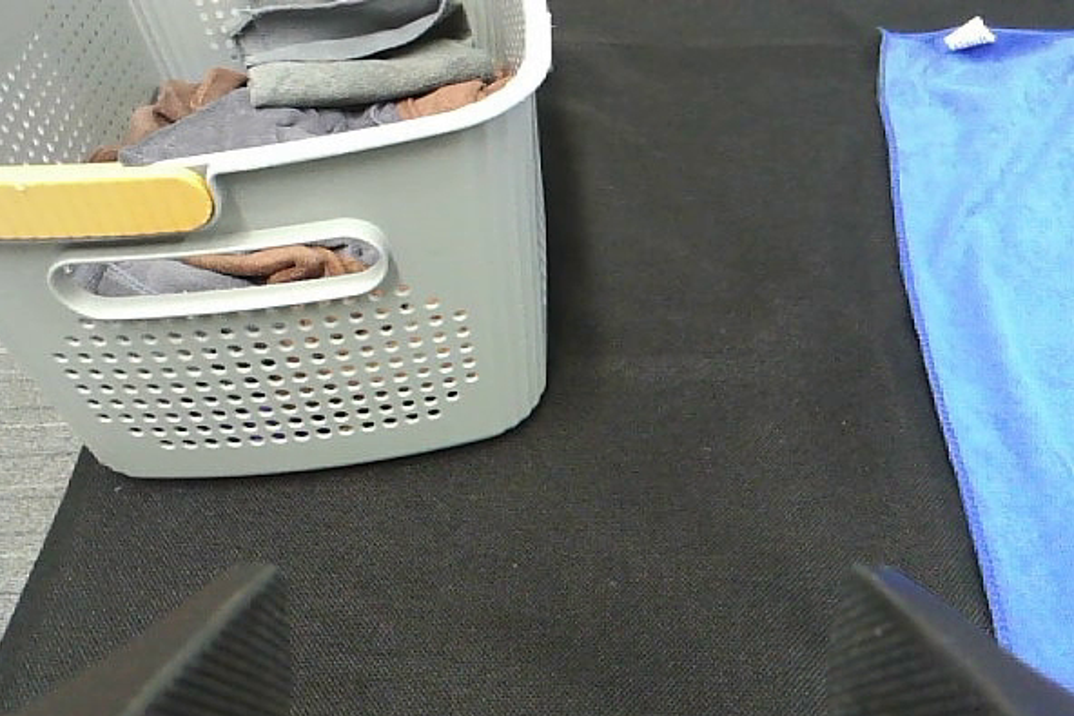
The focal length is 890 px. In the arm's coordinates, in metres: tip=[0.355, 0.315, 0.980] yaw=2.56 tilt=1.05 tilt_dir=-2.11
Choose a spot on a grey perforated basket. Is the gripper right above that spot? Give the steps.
Grey perforated basket: pixel (294, 363)
Going straight down, the gripper lands: below the picture
Error right in the picture ≈ -0.122 m
Error up in the picture ≈ 0.198 m
Picture right, in the arm's axes = (cos(yaw), sin(yaw)) = (cos(2.56), sin(2.56)) = (-0.836, 0.549)
Picture up, in the arm's axes = (-sin(yaw), cos(yaw)) = (-0.549, -0.836)
Move = error right × picture right + error up × picture up = -0.122 × (-0.836, 0.549) + 0.198 × (-0.549, -0.836) = (-0.007, -0.233) m
Goal = tip + move = (0.355, 0.315) + (-0.007, -0.233) = (0.348, 0.082) m
Distance to move = √((-0.007)² + (-0.233)²) = 0.233 m
Lined up (within 0.02 m)? 0.233 ≥ 0.02, so no
